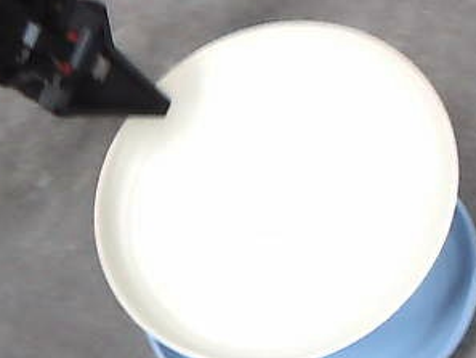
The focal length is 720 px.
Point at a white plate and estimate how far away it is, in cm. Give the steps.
Position in the image: (278, 193)
Edges: (144, 329), (410, 62)
Span in the image = √((410 − 144)² + (329 − 62)²) = 377 px
Physical span ≈ 19.3 cm
Depth = focal length × physical span ÷ span in the image = 720 × 19.3 ÷ 377 = 36.9 cm
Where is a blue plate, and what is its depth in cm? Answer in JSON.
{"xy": [423, 339], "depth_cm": 40.4}
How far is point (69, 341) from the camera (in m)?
0.456
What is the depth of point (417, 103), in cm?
36.5
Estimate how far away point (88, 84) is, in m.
0.376
